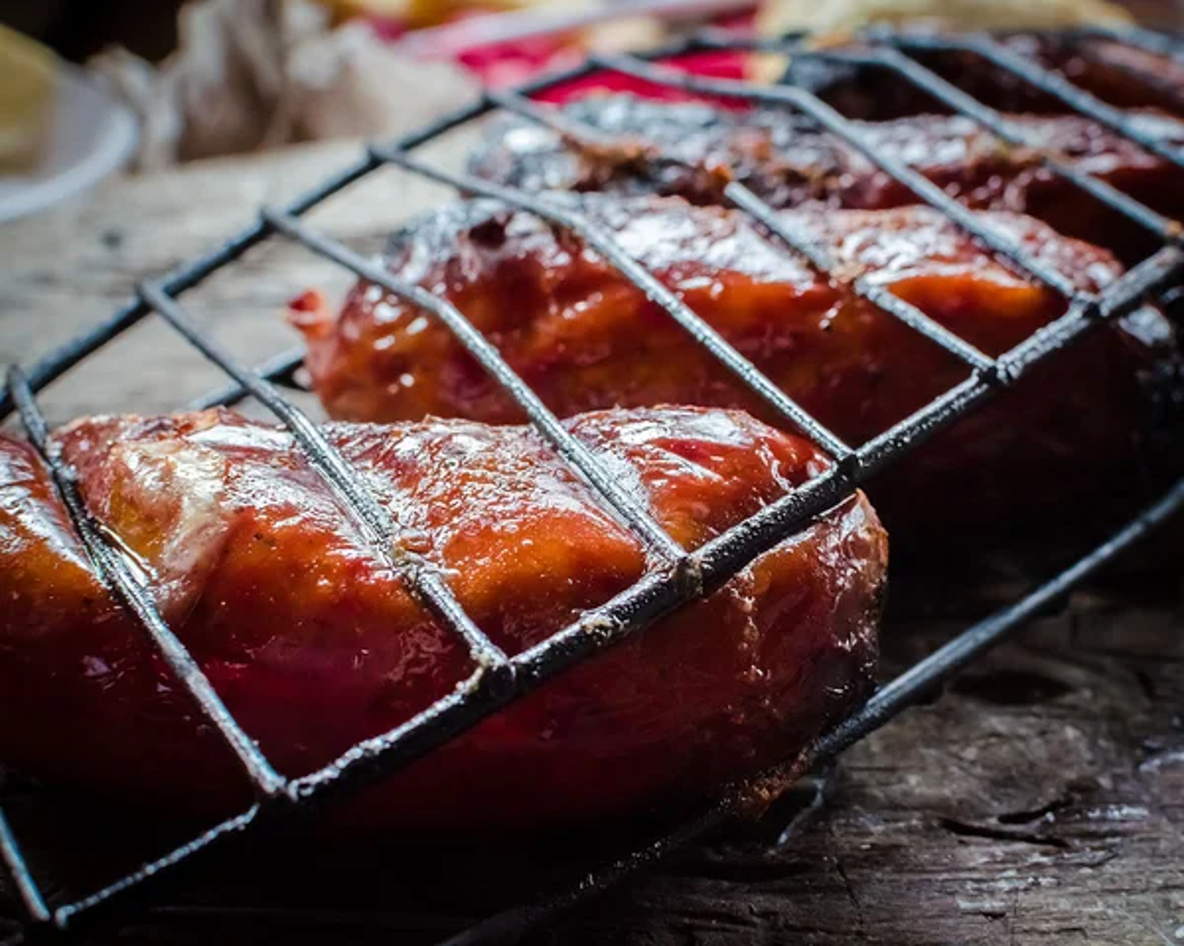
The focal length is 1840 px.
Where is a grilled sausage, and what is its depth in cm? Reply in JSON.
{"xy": [770, 326], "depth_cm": 23.3}
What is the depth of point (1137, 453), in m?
0.249
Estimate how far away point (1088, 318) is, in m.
0.223
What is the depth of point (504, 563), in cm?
19.1
